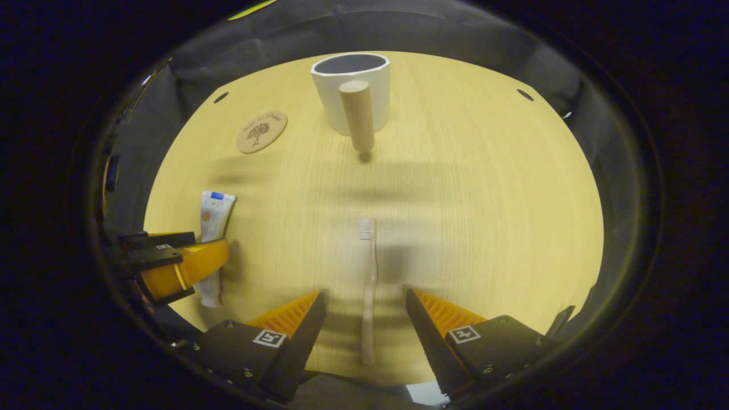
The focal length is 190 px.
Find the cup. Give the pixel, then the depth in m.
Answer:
(353, 85), 0.099 m

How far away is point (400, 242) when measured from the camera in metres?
0.163

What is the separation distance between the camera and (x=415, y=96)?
0.220m

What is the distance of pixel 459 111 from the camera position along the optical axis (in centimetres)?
20.7

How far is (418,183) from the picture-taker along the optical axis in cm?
17.8

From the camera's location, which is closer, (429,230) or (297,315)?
(297,315)

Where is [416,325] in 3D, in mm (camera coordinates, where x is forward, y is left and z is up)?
(106, -37, -96)

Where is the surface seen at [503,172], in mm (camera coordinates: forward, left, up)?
(175, -171, 53)

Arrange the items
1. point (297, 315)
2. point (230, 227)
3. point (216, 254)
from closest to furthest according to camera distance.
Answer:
point (297, 315)
point (216, 254)
point (230, 227)

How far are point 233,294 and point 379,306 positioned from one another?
17.4 centimetres

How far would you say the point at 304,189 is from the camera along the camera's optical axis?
18.6 centimetres

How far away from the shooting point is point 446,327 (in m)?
0.077

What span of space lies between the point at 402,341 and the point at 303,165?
238mm

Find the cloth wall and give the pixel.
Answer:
(455, 34)

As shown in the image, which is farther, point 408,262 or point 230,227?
point 230,227

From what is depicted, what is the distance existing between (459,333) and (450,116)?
27.0cm

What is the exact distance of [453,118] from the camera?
0.203 metres

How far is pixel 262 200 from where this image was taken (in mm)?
186

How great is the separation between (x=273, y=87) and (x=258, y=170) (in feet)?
0.823
